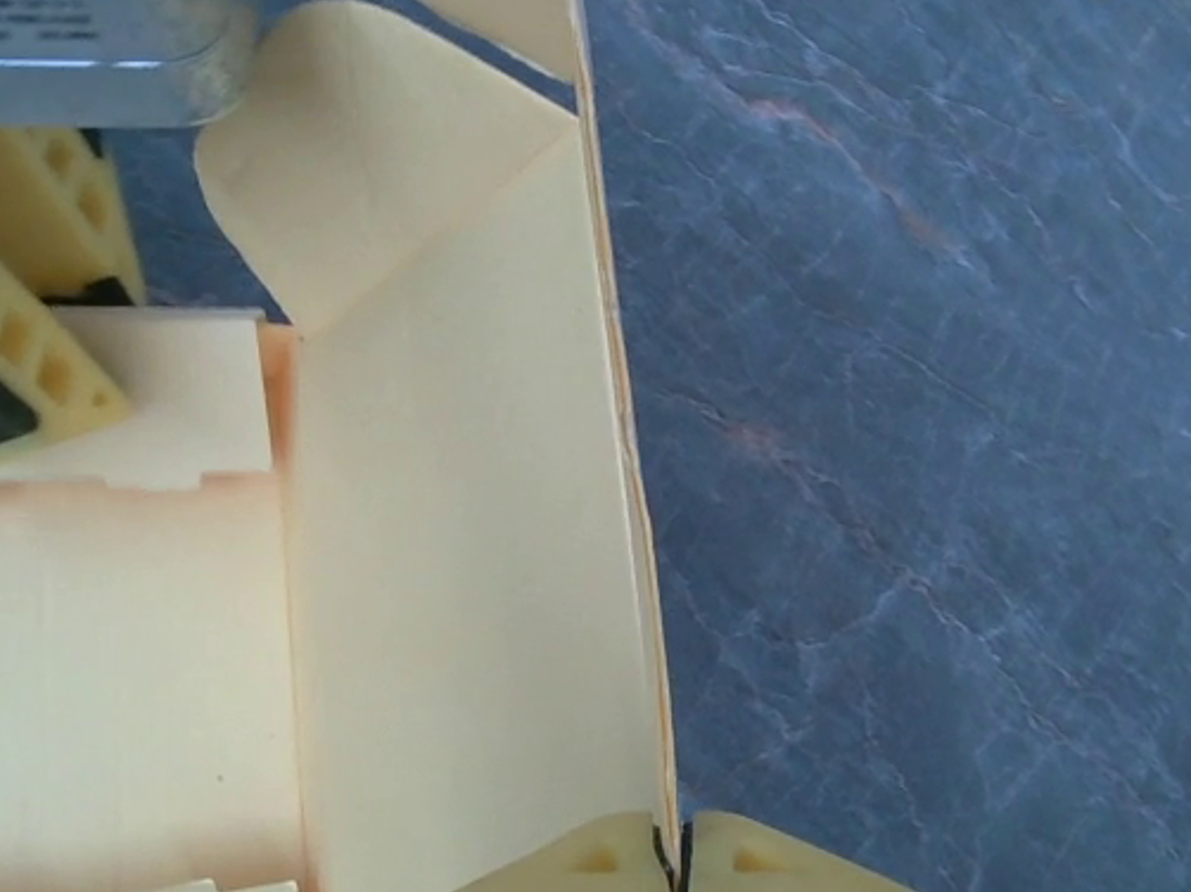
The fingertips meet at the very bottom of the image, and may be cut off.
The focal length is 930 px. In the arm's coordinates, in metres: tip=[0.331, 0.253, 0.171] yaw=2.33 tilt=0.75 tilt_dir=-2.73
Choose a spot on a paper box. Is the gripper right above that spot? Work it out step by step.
Paper box: pixel (255, 701)
Spot straight below the gripper: (509, 784)
Gap right in the image ≈ -0.060 m
Gap up in the image ≈ 0.020 m
Image right, in the arm's axes = (cos(yaw), sin(yaw)) = (cos(2.33), sin(2.33)) = (-0.688, 0.725)
Image up, in the arm's axes = (-sin(yaw), cos(yaw)) = (-0.725, -0.688)
Move = gap right × image right + gap up × image up = -0.060 × (-0.688, 0.725) + 0.020 × (-0.725, -0.688) = (0.027, -0.057) m
Goal = tip + move = (0.331, 0.253) + (0.027, -0.057) = (0.358, 0.196) m
Length of the move = √(0.027² + (-0.057)²) = 0.063 m
Lined up (within 0.02 m)? 0.063 ≥ 0.02, so no
